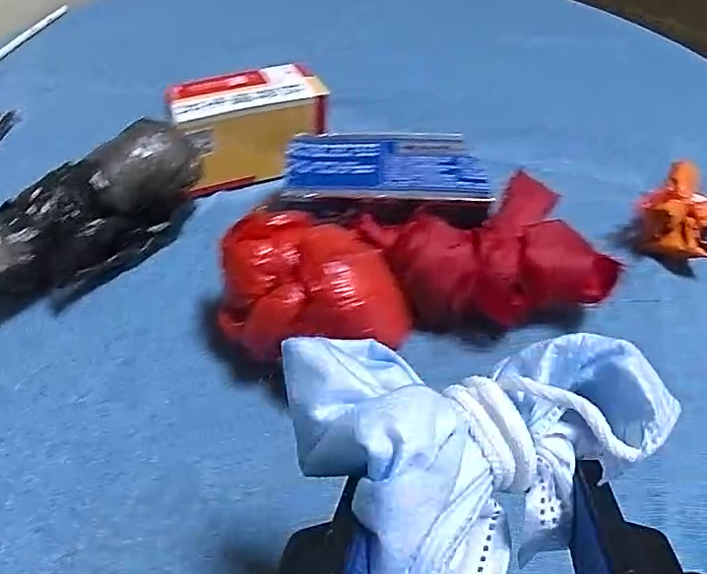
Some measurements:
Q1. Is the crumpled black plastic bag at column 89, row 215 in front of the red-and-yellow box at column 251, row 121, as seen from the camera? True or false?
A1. True

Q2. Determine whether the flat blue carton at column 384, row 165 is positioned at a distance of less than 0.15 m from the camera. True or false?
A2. False

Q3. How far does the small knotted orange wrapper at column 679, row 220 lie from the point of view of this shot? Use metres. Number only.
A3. 0.276

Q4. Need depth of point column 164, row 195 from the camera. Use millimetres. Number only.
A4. 270

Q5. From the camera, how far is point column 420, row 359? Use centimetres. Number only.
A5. 24.0

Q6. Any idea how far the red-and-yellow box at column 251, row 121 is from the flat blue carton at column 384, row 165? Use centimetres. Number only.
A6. 7.9

